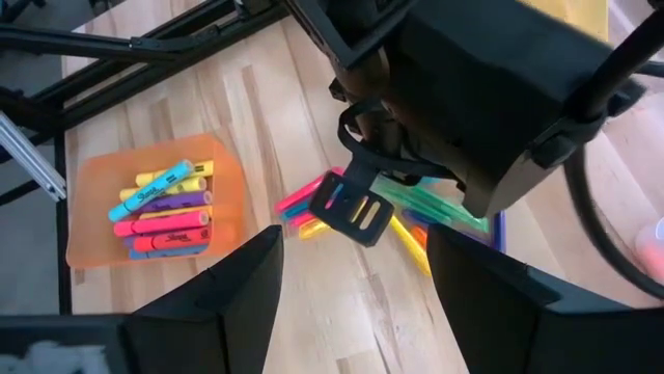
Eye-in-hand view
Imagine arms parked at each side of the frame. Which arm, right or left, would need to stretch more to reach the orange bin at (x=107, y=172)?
right

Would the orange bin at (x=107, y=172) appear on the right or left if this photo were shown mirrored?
right

